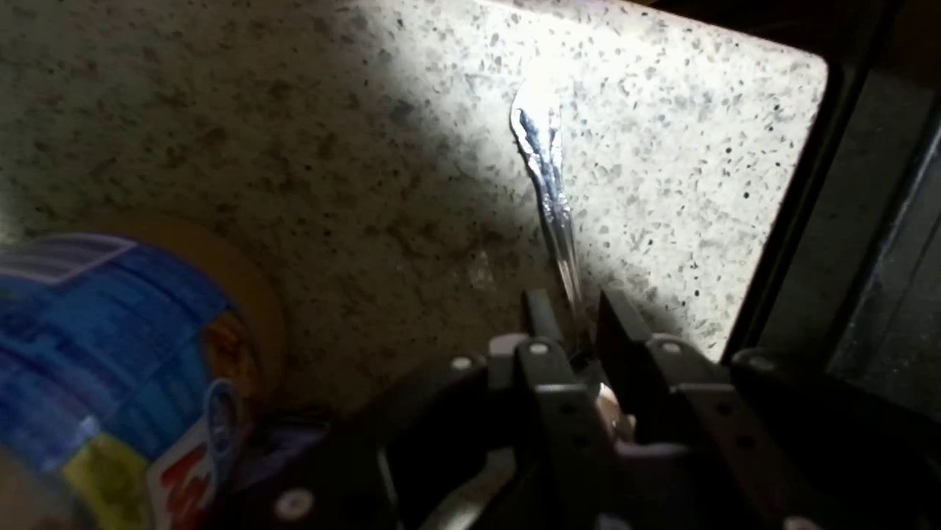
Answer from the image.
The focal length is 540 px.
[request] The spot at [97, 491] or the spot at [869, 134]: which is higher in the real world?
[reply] the spot at [97, 491]
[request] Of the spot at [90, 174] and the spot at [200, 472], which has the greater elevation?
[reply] the spot at [200, 472]
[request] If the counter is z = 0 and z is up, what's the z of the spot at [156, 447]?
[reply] 11.0 cm
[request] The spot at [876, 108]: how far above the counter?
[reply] 1.6 cm
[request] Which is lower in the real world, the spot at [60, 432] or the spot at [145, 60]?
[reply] the spot at [145, 60]
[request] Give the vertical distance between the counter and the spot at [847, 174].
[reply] 1.8 cm
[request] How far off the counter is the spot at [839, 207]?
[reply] 2.1 cm
